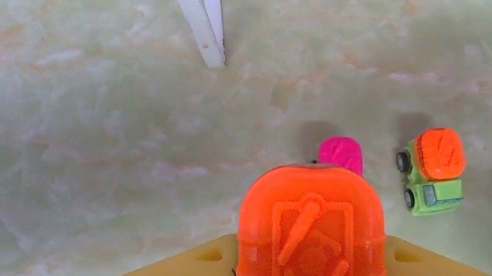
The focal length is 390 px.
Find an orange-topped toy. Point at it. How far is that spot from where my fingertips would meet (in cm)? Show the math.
Where the fingertips would meet: at (308, 233), depth ≈ 9.5 cm
Orange-topped toy: at (311, 235), depth ≈ 6.7 cm
Forward = object depth − fingertip depth = 6.7 − 9.5 = -2.8 cm
Right of the fingertips ≈ 0.0 cm
Down from the fingertips ≈ -0.9 cm
Straight-line distance = √(forward² + right² + down²) = √((-2.8)² + 0.0² + (-0.9)²) = 2.9 cm
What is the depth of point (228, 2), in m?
0.28
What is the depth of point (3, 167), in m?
0.24
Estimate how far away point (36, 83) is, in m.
0.26
